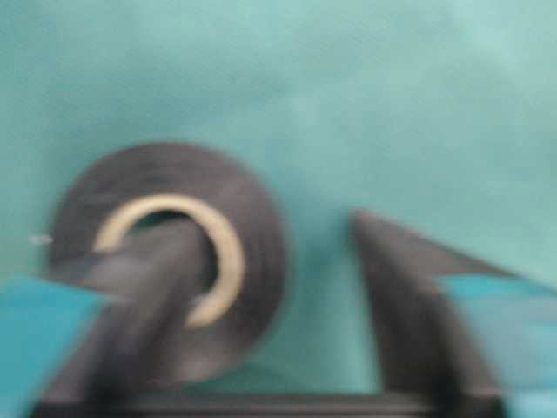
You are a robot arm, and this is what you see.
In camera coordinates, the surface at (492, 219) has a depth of 6.5 inches.
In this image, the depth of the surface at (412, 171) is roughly 6.5 inches.
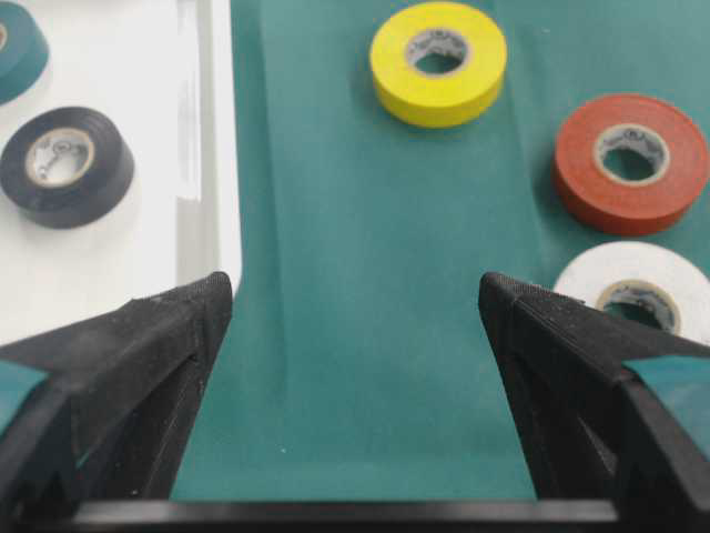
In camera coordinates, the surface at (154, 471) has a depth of 4.9 inches.
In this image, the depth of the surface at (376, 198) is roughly 14.7 inches.
